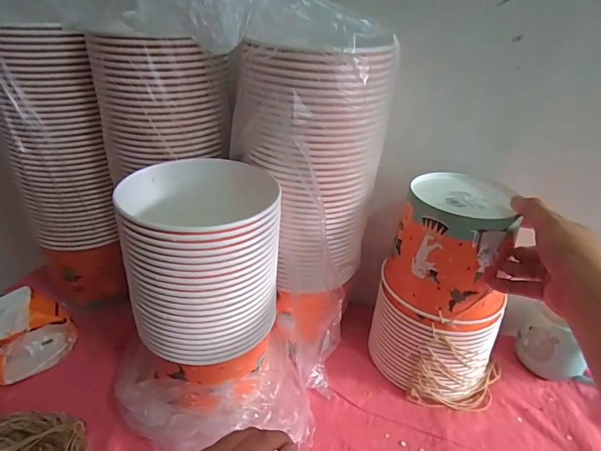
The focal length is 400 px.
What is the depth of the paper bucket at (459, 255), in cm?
50.1
